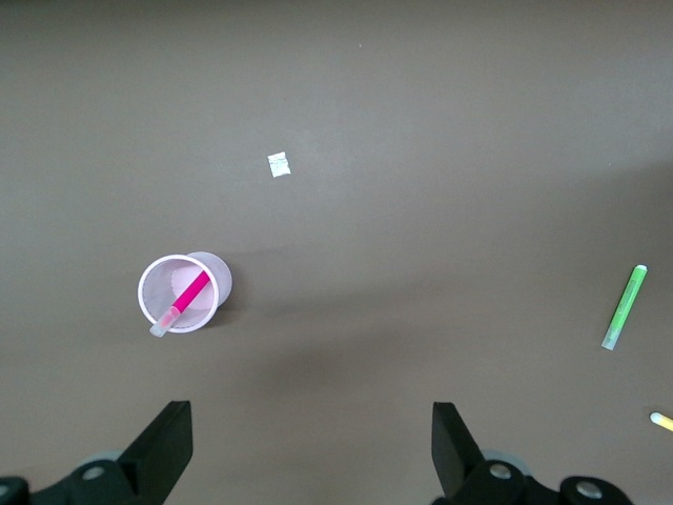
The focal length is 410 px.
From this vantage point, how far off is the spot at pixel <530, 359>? About 599 mm from the camera.
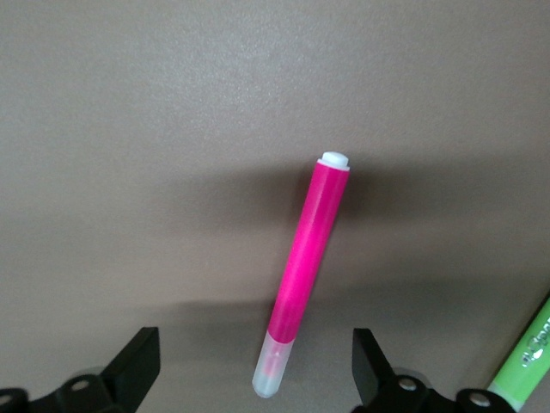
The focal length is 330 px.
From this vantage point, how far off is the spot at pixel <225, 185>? About 164 mm from the camera.
